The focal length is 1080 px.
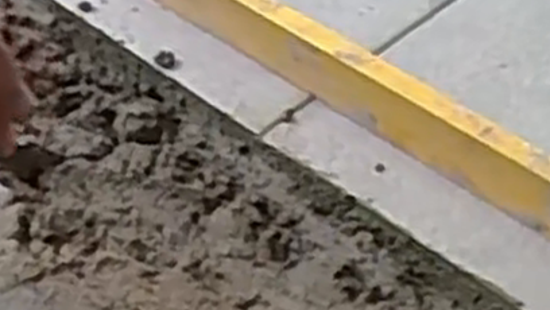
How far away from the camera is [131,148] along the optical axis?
2.608 feet

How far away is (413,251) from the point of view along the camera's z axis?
71.2 centimetres

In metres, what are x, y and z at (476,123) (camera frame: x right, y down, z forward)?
(0.133, -0.021, 0.704)

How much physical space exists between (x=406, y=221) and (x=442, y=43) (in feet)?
0.689

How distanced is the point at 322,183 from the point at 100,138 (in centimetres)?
17.5

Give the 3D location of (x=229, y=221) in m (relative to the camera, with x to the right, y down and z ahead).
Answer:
(-0.030, 0.044, 0.736)

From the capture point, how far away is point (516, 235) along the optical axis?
28.03 inches

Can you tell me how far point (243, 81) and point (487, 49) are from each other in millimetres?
200

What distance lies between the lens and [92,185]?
0.753 meters

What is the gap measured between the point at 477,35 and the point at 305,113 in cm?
17.3

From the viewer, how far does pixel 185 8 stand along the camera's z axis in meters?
0.870

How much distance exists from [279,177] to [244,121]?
0.170ft

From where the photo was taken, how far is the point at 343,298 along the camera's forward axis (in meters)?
0.691

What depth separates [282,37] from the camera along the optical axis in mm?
796

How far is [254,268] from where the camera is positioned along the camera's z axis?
70.8cm

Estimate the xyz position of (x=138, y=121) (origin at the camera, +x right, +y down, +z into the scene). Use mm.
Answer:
(-102, -25, 824)

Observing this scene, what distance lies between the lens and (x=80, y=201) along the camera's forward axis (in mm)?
743

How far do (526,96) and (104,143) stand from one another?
319 millimetres
